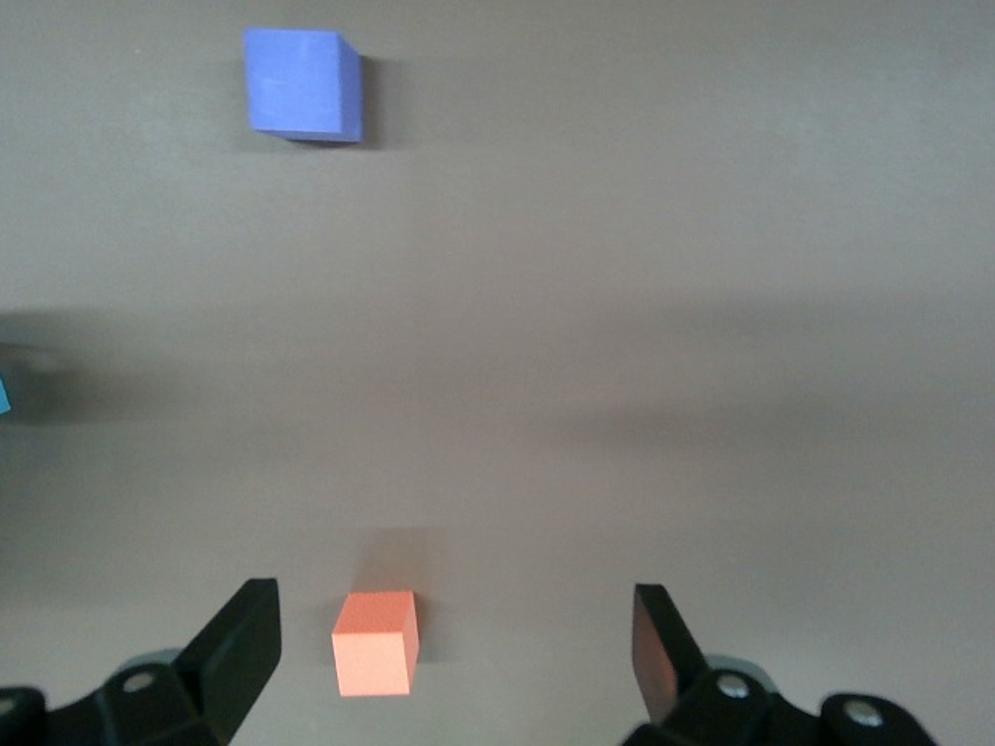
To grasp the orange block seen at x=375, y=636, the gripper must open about 3.0 inches.
